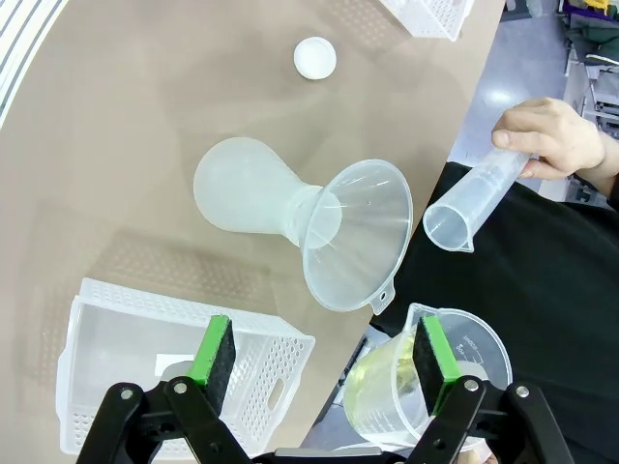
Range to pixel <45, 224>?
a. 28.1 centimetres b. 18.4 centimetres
a.
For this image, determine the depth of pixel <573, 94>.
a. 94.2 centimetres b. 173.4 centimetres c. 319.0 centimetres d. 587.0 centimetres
c.
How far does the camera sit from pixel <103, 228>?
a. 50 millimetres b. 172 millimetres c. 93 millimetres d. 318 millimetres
d.
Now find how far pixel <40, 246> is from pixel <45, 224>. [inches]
1.0 inches
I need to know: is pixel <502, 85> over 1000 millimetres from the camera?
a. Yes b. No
a.
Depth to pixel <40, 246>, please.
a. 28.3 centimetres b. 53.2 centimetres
a.
